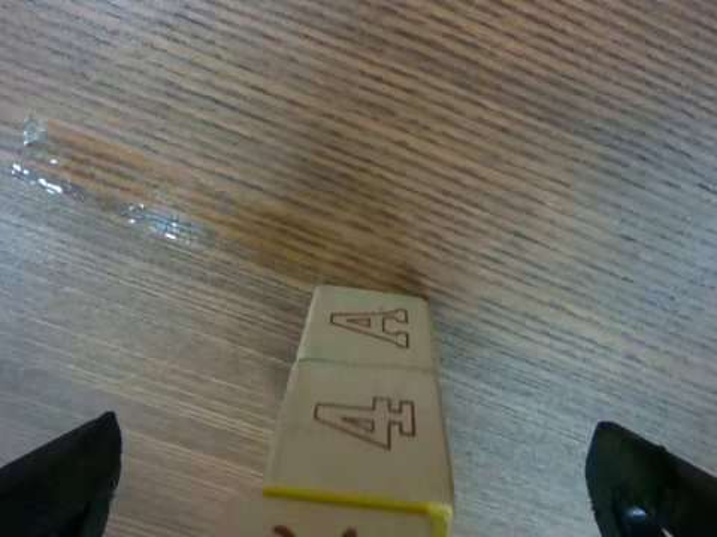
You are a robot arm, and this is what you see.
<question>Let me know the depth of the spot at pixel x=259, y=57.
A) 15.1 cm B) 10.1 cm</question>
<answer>B)</answer>
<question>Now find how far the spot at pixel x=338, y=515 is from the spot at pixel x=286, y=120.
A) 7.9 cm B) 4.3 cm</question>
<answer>A)</answer>
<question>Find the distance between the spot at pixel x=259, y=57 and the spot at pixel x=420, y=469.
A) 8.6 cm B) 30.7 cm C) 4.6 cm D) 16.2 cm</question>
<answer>A)</answer>
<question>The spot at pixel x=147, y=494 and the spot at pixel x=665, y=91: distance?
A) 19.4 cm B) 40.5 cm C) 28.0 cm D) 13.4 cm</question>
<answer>A)</answer>
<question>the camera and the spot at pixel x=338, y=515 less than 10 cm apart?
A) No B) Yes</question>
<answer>B)</answer>
